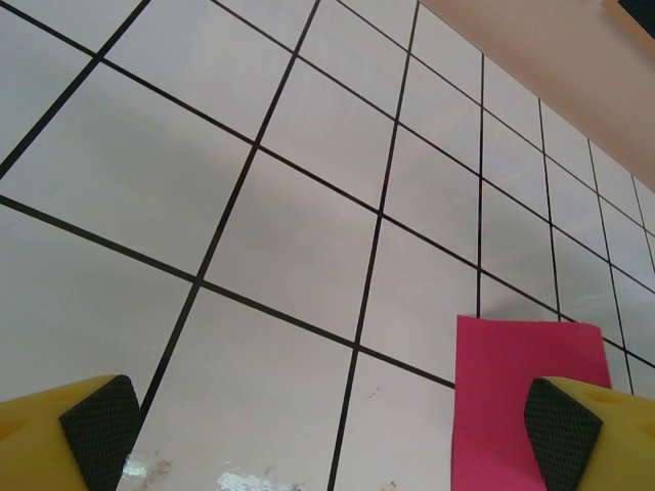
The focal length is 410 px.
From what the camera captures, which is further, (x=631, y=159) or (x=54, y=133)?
(x=631, y=159)

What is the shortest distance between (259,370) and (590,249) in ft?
1.297

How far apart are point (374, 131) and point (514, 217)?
0.535ft

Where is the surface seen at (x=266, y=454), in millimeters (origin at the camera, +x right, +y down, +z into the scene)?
(-28, 100, 194)

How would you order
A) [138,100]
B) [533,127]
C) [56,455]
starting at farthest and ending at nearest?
[533,127] → [138,100] → [56,455]

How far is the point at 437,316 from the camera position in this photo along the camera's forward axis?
28.4 cm

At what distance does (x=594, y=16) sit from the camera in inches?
17.60

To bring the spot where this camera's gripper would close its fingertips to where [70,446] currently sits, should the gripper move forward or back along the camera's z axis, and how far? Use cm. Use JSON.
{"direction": "back", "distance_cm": 2.3}

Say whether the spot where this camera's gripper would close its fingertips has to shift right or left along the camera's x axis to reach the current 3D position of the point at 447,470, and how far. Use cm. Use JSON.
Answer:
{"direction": "right", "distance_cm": 7.2}

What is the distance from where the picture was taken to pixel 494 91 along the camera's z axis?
0.455m

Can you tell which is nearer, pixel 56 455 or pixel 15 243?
pixel 56 455

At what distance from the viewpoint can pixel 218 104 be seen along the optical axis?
25.8cm

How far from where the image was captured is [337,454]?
0.692 feet

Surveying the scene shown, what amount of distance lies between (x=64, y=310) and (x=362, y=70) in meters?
0.289

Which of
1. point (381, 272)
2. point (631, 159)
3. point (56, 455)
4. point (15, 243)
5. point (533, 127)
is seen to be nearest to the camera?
point (56, 455)

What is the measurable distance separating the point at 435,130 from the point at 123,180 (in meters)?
0.269

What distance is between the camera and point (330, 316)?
0.789 feet

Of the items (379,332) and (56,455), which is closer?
(56,455)

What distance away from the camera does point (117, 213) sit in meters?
0.201

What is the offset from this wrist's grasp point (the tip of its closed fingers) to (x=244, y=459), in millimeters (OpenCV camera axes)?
(-40, 65, 94)

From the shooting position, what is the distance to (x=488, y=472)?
24.7 centimetres

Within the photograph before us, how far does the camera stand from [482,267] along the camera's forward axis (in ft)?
1.080

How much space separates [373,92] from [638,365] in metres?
0.368

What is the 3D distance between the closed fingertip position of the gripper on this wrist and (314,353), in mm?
135

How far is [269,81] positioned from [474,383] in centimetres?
25.4

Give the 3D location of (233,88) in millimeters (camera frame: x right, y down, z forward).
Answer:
(-61, -106, 269)

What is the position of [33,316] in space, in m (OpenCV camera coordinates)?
(-0.123, 0.029, 0.168)
